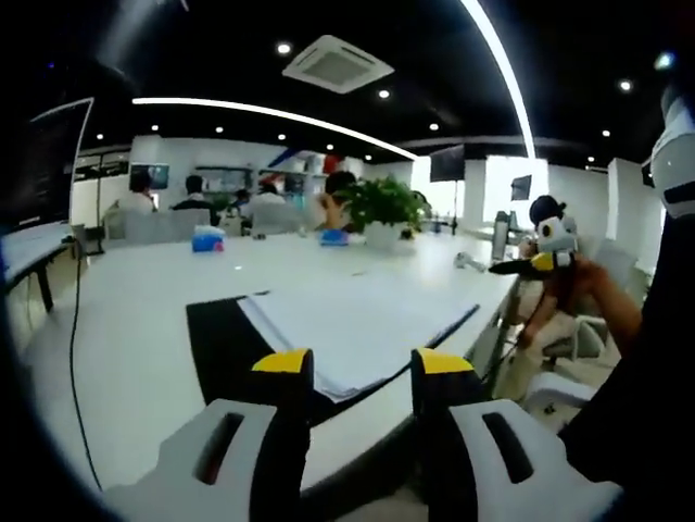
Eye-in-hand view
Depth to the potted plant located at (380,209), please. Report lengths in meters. around 0.87 m
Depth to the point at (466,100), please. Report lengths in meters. around 2.90 m
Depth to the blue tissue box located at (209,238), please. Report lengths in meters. around 0.74 m
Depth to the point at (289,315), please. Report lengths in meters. around 0.35 m
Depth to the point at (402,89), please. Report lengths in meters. around 2.94 m
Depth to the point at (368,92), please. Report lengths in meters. around 3.14 m
